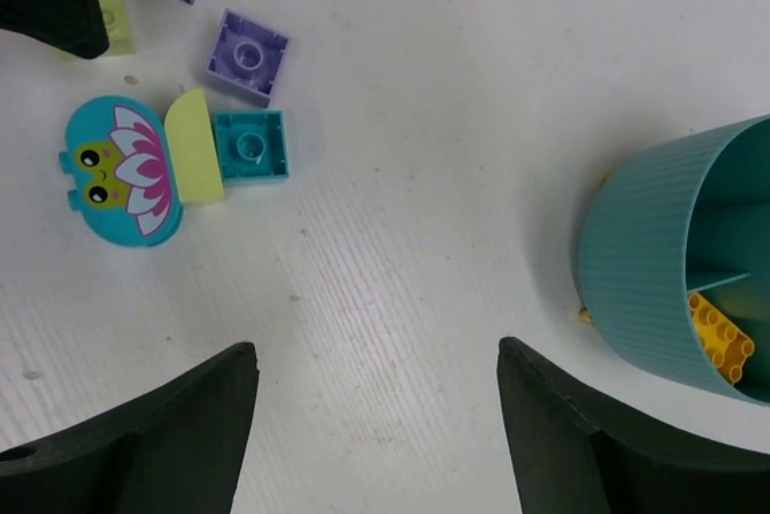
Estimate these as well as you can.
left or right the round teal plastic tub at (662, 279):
Right
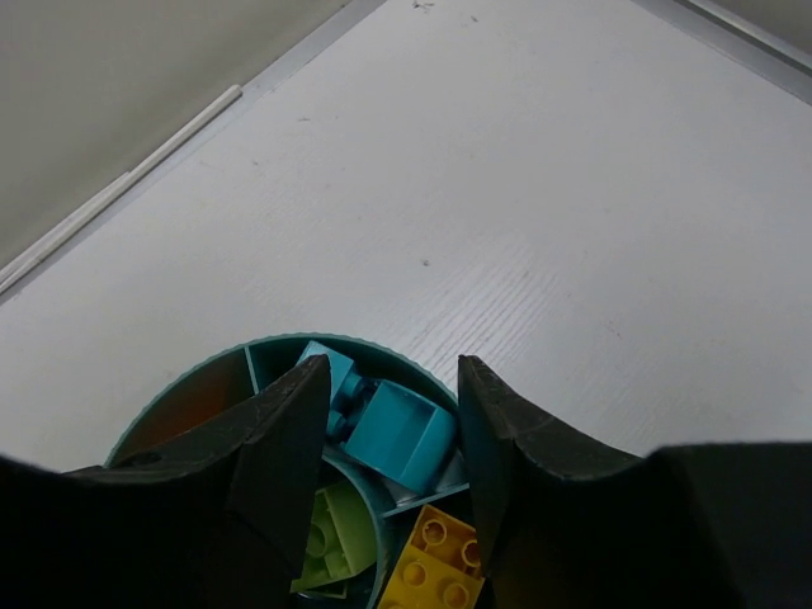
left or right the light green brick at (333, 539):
Left
